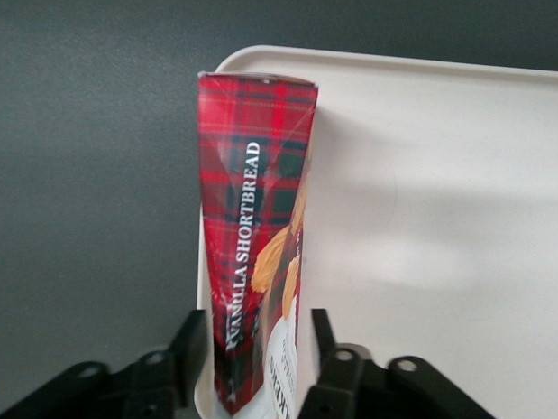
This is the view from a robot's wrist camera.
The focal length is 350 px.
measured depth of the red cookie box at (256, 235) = 116 millimetres.
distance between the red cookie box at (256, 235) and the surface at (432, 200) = 154 millimetres.
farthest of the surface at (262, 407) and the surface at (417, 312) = The surface at (417, 312).
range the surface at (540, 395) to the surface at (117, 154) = 342 millimetres.
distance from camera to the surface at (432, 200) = 226 millimetres.
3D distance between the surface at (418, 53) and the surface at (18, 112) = 253 millimetres.
